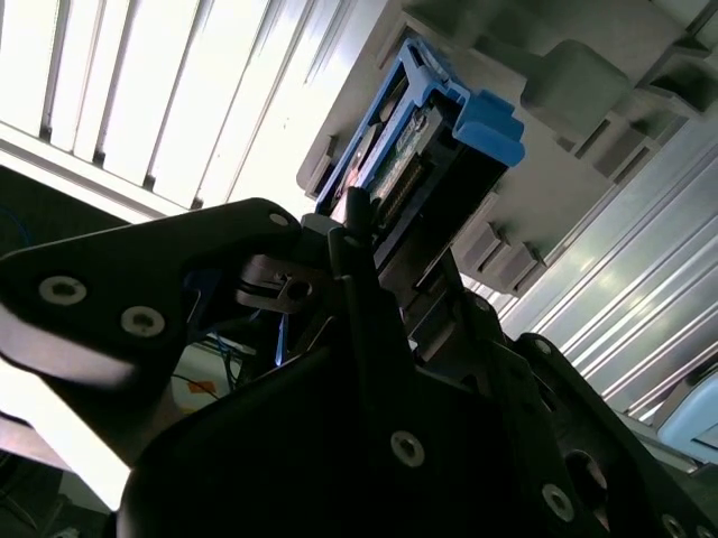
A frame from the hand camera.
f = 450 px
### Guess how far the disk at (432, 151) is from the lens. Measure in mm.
Somewhere near 126 millimeters.

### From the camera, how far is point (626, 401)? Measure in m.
Close to 0.456 meters.

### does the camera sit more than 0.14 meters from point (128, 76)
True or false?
true

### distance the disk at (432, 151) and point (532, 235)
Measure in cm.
Roughly 25.3 centimeters.

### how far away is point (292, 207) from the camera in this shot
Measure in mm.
354 millimeters or so.

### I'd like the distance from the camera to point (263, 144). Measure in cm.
That's 32.7 centimeters.

